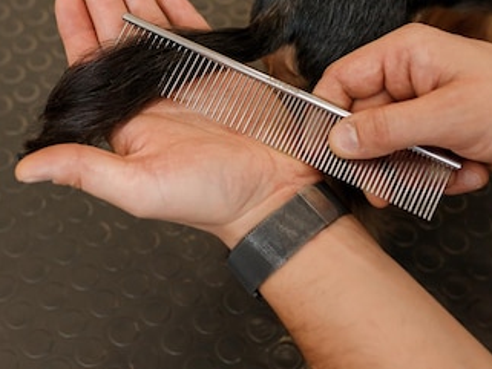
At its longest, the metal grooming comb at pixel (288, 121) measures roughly 7.1 inches.
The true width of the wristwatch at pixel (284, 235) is 0.9 inches.
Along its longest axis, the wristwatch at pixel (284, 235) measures 2.5 inches.
